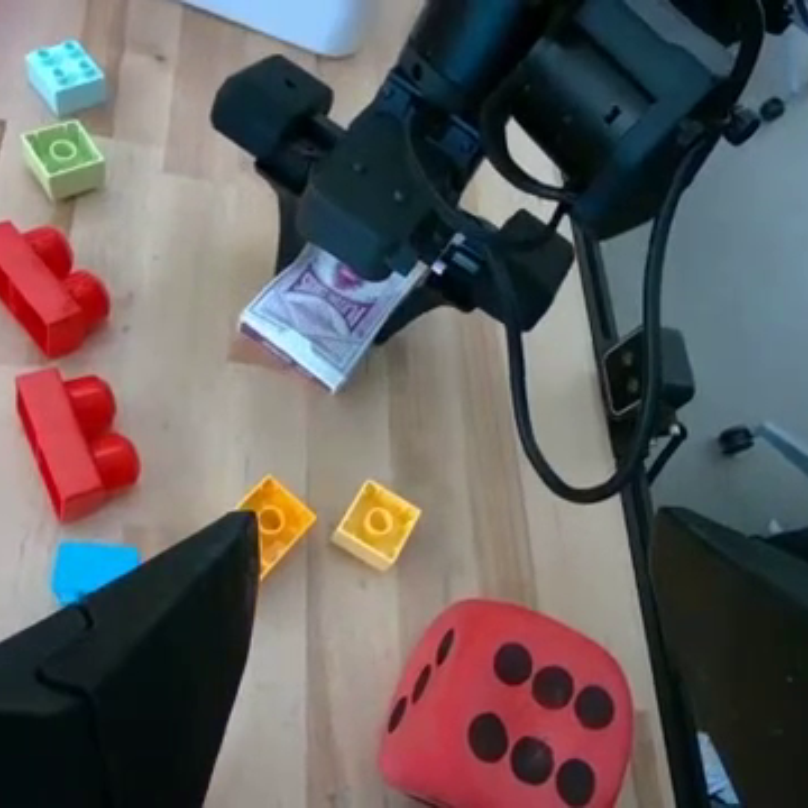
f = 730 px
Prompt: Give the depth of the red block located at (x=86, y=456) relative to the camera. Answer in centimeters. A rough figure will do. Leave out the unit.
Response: 32

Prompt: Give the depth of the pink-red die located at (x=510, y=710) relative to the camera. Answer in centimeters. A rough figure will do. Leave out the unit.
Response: 28

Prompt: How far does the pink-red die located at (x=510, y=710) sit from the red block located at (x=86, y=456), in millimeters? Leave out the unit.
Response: 207

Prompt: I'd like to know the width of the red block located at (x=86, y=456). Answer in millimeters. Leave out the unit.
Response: 36

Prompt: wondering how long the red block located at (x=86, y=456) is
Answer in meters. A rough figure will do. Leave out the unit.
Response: 0.06

